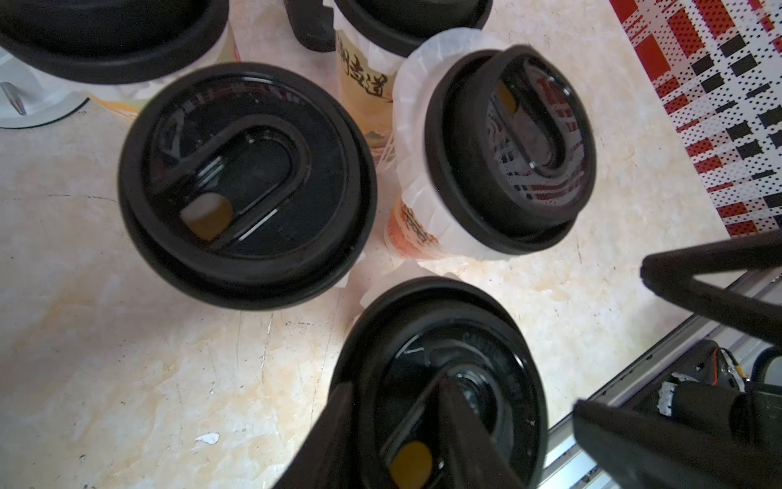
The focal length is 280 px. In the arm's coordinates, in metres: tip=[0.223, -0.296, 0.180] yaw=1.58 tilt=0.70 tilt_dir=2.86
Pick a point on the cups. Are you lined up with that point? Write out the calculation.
Cups: pixel (366, 80)
Where the gripper would land if it went straight down: (395, 396)
Gap right in the picture: about -0.007 m
Gap up in the picture: about 0.148 m
Picture right, in the arm's axes = (cos(yaw), sin(yaw)) = (cos(1.58), sin(1.58)) = (-0.009, 1.000)
Picture up, in the arm's axes = (-sin(yaw), cos(yaw)) = (-1.000, -0.009)
Move = gap right * picture right + gap up * picture up = -0.007 * (-0.009, 1.000) + 0.148 * (-1.000, -0.009) = (-0.148, -0.008) m
Goal = tip + move = (0.223, -0.296) + (-0.148, -0.008) = (0.075, -0.304) m
Distance to move = sqrt((-0.148)^2 + (-0.008)^2) = 0.148 m
Lined up (within 0.02 m)? 0.148 >= 0.02, so no
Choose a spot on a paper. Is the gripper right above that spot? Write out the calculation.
Paper: pixel (408, 126)
Where the gripper would land if it went straight down: (395, 396)
Gap right in the picture: about 0.009 m
Gap up in the picture: about 0.103 m
Picture right, in the arm's axes = (cos(yaw), sin(yaw)) = (cos(1.58), sin(1.58)) = (-0.009, 1.000)
Picture up, in the arm's axes = (-sin(yaw), cos(yaw)) = (-1.000, -0.009)
Move = gap right * picture right + gap up * picture up = 0.009 * (-0.009, 1.000) + 0.103 * (-1.000, -0.009) = (-0.103, 0.008) m
Goal = tip + move = (0.223, -0.296) + (-0.103, 0.008) = (0.120, -0.288) m
Distance to move = sqrt((-0.103)^2 + 0.008^2) = 0.103 m
Lined up (within 0.02 m)? 0.103 >= 0.02, so no
